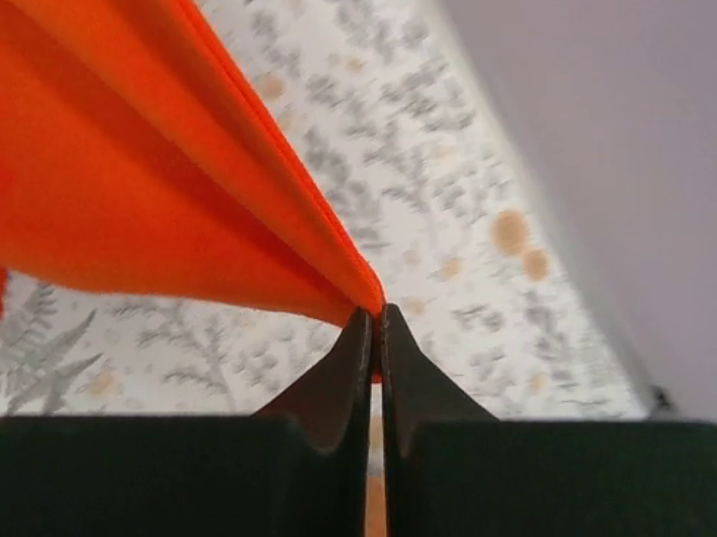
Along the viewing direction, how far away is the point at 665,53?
roughly 13.7 inches
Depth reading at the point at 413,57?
roughly 17.7 inches
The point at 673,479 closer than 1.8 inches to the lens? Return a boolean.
true
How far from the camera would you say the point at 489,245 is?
roughly 19.1 inches
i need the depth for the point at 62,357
roughly 14.1 inches
